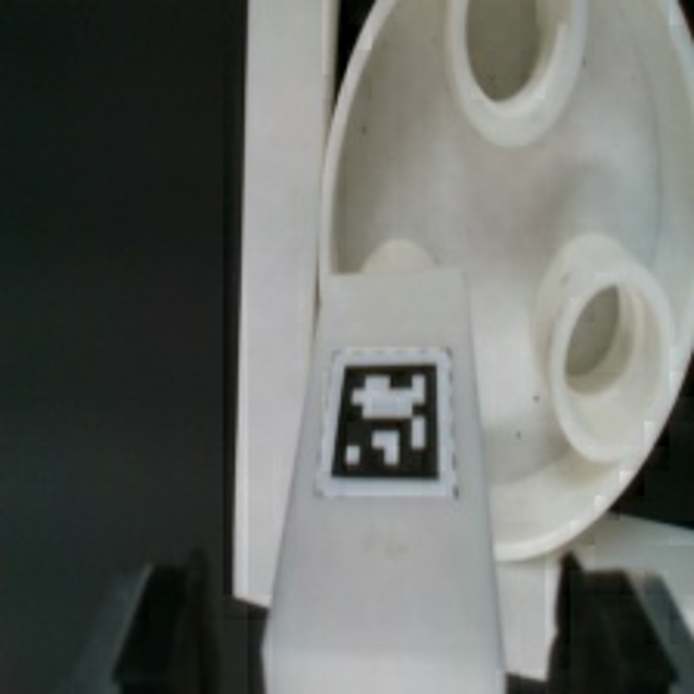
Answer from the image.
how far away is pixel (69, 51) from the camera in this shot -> Around 15.7 cm.
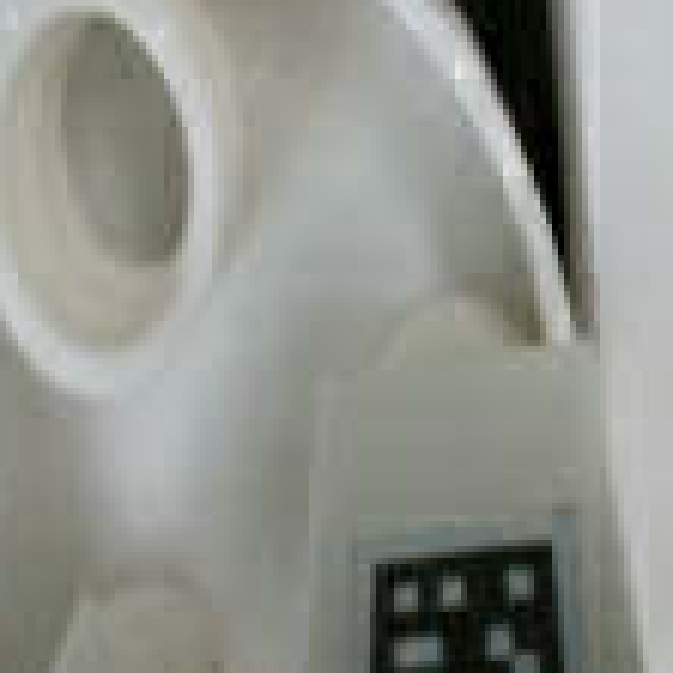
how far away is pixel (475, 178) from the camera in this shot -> Around 14.1 cm.
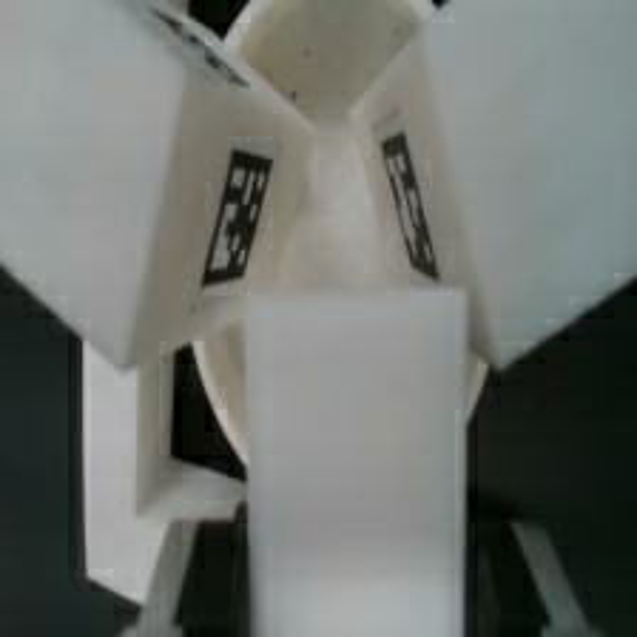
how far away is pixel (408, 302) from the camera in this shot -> Around 6.4 cm.
